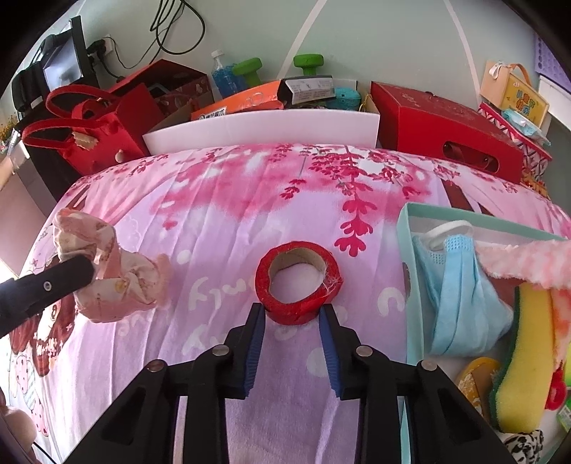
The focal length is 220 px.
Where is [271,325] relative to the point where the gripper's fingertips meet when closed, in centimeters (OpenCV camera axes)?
(-1.3, 1.0, 0.4)

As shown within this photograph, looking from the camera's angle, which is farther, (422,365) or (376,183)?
(376,183)

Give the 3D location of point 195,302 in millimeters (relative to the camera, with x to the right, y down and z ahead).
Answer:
(-68, 36, 145)

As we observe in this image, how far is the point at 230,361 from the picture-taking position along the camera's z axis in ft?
0.240

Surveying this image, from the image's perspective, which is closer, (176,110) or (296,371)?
(296,371)

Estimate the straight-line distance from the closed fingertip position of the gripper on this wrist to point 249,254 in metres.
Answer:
0.060

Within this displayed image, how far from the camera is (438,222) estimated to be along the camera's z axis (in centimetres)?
14.8

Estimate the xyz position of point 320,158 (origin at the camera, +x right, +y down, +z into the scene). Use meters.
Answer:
(0.036, -0.109, 0.237)

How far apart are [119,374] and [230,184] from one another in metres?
0.208

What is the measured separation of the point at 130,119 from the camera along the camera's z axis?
0.263m

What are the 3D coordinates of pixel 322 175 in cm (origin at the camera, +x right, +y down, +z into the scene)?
(3.4, -8.0, 21.6)

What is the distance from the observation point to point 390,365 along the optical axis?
6.6 cm

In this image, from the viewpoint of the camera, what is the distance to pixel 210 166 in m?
0.247

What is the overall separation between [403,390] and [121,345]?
0.184 meters

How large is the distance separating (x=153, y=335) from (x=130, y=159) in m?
0.399

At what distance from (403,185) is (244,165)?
17.9cm

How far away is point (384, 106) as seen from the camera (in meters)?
0.330

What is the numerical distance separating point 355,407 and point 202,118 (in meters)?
0.463

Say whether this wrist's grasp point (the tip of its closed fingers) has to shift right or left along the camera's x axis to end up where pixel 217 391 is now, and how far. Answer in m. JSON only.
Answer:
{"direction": "left", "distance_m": 0.024}

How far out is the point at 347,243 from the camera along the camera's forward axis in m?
0.165

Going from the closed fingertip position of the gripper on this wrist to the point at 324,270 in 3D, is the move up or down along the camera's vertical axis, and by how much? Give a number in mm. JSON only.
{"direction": "up", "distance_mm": 25}

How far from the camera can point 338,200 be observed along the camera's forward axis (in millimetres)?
193

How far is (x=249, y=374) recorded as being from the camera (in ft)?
0.242

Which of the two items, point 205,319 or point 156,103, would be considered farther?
point 156,103

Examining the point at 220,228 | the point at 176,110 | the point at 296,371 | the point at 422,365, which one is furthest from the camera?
the point at 176,110

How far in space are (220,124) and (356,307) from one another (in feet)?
1.023

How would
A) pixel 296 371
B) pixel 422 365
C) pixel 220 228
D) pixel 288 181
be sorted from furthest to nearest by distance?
pixel 288 181
pixel 220 228
pixel 296 371
pixel 422 365
